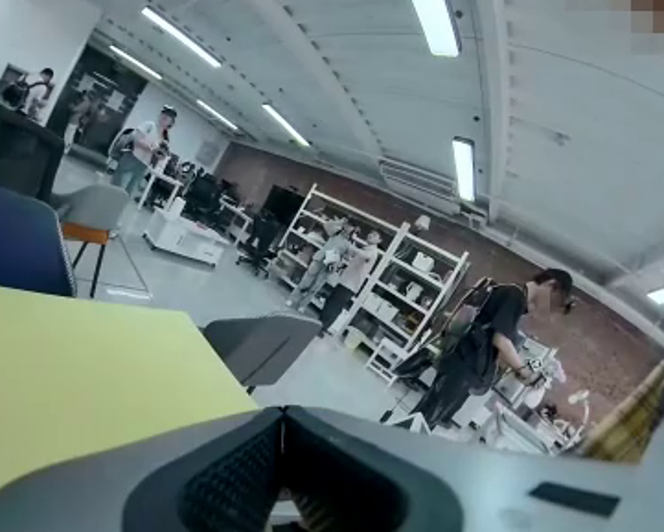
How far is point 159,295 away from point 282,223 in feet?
9.09

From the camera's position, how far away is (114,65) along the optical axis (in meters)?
3.33

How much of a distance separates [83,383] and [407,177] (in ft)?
15.38

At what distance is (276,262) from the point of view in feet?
15.45

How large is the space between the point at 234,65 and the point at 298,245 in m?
3.19

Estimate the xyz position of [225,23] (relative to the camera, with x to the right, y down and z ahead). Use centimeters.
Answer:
(-118.2, -308.6, 266.2)

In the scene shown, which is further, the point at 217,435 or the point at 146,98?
the point at 146,98

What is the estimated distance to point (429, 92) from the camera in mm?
2600

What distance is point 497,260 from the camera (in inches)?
159.72

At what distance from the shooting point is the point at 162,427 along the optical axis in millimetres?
280

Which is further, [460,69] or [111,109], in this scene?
[111,109]

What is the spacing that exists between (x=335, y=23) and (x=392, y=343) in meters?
3.86

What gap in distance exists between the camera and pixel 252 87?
4.13 meters

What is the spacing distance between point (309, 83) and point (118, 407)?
4.10 meters

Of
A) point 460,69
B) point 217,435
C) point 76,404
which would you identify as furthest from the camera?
point 460,69

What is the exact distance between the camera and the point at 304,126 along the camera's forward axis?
450.9 cm

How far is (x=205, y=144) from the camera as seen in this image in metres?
4.27

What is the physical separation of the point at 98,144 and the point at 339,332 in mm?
5332

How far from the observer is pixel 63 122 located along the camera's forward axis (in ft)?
10.37

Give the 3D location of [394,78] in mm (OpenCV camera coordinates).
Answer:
(716, -1947, 2639)

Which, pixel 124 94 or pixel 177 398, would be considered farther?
pixel 124 94

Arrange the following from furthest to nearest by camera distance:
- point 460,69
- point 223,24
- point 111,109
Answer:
point 111,109
point 223,24
point 460,69

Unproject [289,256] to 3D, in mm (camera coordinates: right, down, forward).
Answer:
(-705, -158, 4634)
